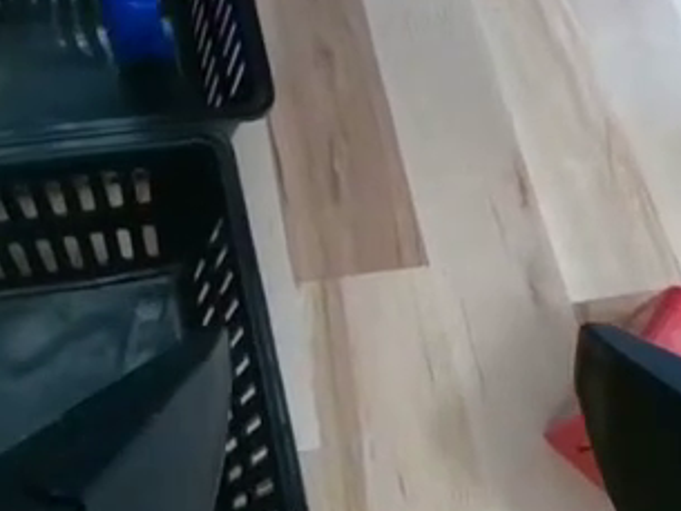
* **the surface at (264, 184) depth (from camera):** 23.0 centimetres
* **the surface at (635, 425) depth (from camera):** 8.9 centimetres
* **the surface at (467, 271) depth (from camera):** 23.0 centimetres
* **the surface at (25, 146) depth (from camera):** 16.2 centimetres
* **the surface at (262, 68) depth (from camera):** 18.2 centimetres
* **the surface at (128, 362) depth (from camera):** 20.1 centimetres
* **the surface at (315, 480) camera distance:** 19.8 centimetres
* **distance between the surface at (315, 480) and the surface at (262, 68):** 11.0 centimetres
